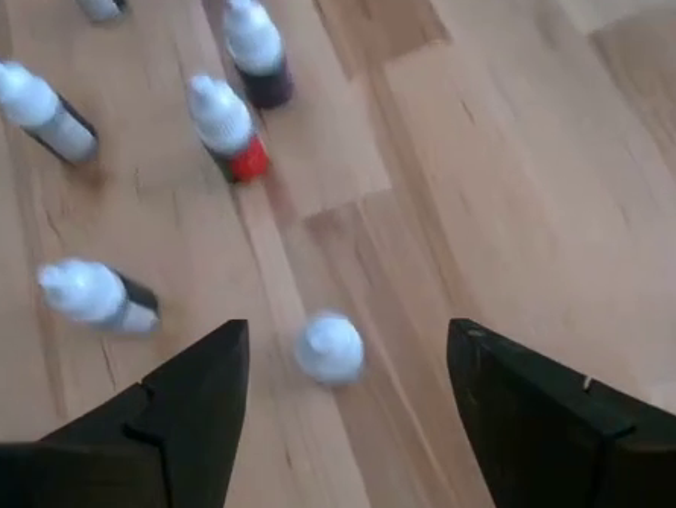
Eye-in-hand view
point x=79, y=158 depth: 189 millimeters
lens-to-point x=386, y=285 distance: 167 millimeters
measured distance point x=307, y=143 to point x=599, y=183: 102 millimeters
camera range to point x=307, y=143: 185 millimeters
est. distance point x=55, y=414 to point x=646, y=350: 192 millimeters
